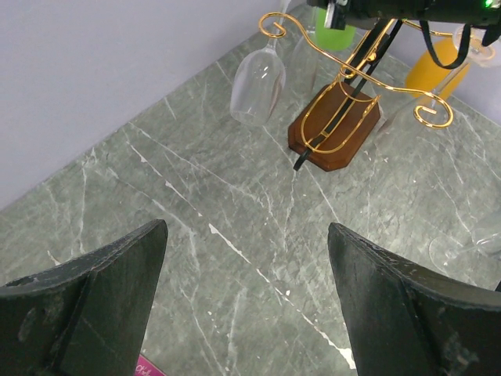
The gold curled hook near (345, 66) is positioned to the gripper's right.
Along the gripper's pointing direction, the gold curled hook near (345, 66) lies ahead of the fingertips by 0.254 metres.
